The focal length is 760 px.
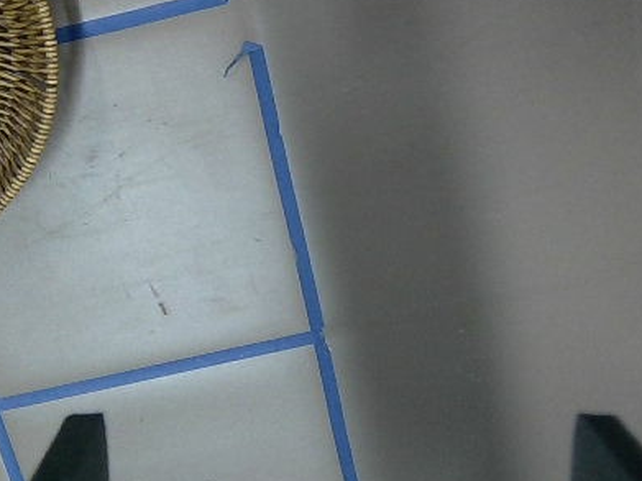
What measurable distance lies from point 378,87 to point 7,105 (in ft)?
0.76

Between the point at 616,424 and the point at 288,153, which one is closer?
the point at 616,424

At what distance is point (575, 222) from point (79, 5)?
0.35 meters

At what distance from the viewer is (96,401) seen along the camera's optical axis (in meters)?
0.53

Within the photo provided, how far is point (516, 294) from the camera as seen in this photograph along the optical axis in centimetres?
53.1

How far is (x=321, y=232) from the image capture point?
0.51 m

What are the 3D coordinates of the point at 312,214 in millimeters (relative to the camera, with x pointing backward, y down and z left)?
(-502, -17, 6)

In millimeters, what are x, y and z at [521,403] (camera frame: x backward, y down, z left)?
(-557, 113, -140)

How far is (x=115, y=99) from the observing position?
1.532 feet

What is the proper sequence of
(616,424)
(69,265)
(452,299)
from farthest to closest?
(452,299) > (69,265) > (616,424)

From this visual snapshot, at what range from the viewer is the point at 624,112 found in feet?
1.65

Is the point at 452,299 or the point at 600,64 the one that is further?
the point at 452,299

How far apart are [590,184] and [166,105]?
28.0 cm

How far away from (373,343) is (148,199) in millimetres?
182

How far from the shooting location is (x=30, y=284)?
49.8cm

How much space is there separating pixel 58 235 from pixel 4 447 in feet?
0.53

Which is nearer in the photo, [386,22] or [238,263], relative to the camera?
[386,22]

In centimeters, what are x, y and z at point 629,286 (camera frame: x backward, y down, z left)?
(-53.7, 3.0, -20.8)

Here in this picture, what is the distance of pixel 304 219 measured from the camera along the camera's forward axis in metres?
0.50

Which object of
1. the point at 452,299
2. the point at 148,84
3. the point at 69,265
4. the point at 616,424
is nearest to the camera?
the point at 616,424

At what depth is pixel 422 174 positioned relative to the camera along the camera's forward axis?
501mm

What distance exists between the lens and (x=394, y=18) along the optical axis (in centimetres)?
47.0
